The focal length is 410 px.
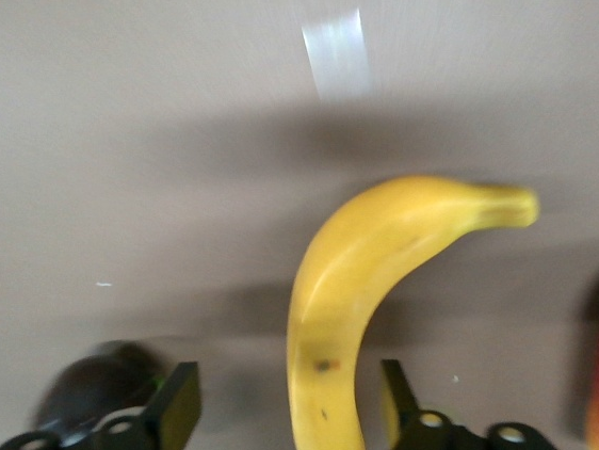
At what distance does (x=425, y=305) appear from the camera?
207 mm

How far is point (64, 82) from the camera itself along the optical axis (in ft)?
0.63

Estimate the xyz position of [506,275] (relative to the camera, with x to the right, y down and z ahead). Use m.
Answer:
(0.101, 0.025, 0.197)

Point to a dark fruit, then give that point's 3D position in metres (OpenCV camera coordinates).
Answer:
(84, 388), at (-0.102, 0.078, 0.200)

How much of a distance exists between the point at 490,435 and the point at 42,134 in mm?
220

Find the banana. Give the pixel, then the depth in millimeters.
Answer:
(356, 271), 168 millimeters

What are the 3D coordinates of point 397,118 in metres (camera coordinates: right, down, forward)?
(0.043, -0.047, 0.180)

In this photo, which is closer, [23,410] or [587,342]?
[587,342]

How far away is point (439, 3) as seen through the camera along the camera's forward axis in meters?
0.16

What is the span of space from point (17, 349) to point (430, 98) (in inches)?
10.37

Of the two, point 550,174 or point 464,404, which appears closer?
point 550,174

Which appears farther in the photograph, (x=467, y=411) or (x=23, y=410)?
(x=23, y=410)

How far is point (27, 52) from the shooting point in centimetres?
18.9

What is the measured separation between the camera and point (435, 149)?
0.597 feet

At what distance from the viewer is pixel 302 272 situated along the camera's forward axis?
186 mm

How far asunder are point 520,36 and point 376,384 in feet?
0.60

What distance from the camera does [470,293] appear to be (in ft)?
0.66

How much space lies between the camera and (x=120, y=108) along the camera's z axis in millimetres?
192

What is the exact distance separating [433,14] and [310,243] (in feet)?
0.36
